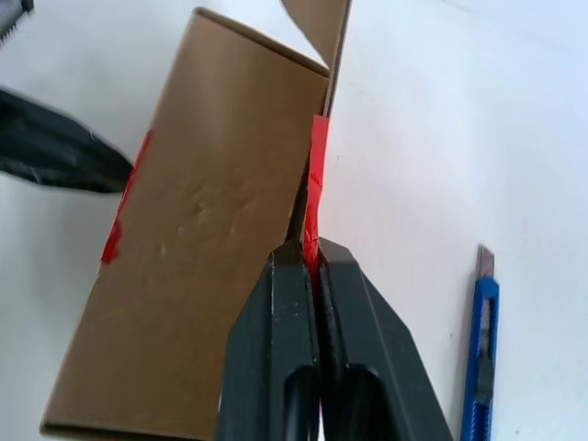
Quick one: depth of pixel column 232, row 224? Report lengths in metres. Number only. 0.128
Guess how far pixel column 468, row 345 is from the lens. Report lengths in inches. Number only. 7.9
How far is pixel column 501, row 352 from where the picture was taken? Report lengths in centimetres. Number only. 19.9
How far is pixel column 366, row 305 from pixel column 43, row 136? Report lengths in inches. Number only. 6.1
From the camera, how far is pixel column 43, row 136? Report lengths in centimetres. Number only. 15.2
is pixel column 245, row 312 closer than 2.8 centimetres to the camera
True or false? False.
